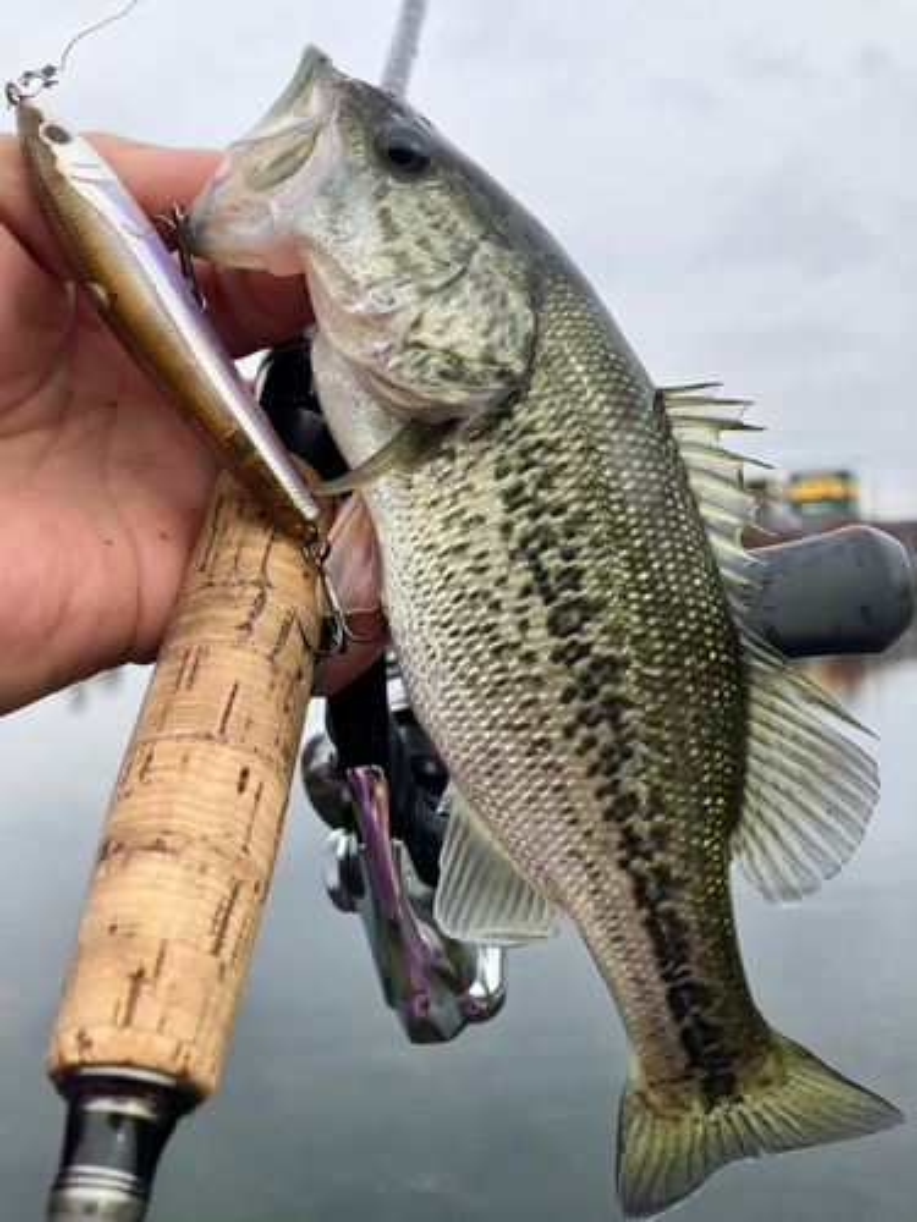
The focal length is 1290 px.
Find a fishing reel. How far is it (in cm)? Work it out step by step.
Pixel: (397, 859)
Edges: (348, 687), (446, 1039)
Size in pixels = sqrt((446 - 348)**2 + (1039 - 687)**2) = 365 px
Physical size ~ 9.3 cm
Depth = focal length * physical size / size in pixels = 1290 * 9.3 / 365 = 32.9 cm
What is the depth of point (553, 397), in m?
0.290
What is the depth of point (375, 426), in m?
0.295
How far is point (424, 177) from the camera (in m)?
0.304
